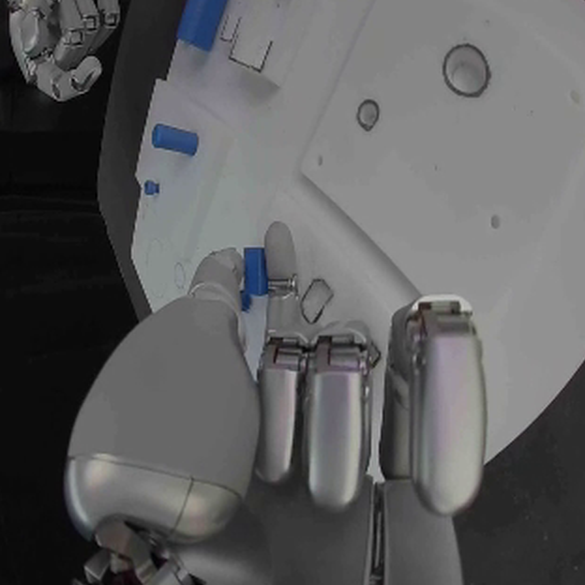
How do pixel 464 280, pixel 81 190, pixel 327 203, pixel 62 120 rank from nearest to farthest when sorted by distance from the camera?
pixel 464 280 → pixel 327 203 → pixel 62 120 → pixel 81 190

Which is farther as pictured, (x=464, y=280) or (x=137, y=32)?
(x=137, y=32)

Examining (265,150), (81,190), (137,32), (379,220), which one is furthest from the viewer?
(81,190)

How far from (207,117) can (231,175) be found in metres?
0.049

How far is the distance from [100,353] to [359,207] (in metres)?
0.708

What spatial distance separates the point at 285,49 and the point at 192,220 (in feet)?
0.454

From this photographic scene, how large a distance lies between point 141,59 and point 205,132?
0.862 ft

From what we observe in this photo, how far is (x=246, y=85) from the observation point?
17.1cm

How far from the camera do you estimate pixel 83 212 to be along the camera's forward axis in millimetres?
742

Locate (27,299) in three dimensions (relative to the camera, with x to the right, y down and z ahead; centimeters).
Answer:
(-74.8, 1.1, 47.3)

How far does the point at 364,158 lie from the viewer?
0.124 metres

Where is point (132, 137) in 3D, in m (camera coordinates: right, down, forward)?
(-0.246, -0.203, 0.328)

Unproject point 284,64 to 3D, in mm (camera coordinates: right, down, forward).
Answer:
(0, -118, 144)

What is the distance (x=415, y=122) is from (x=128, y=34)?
0.529 m

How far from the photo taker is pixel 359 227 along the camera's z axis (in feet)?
0.451

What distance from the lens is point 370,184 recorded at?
124mm

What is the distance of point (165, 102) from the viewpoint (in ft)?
0.732

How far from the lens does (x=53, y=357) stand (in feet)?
1.506

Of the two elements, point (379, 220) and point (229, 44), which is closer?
point (379, 220)

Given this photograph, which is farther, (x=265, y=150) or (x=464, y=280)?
(x=265, y=150)

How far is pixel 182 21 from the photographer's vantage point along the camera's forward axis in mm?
163

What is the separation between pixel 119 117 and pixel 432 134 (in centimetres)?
51.1

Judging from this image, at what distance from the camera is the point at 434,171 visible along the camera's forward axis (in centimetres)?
10.5
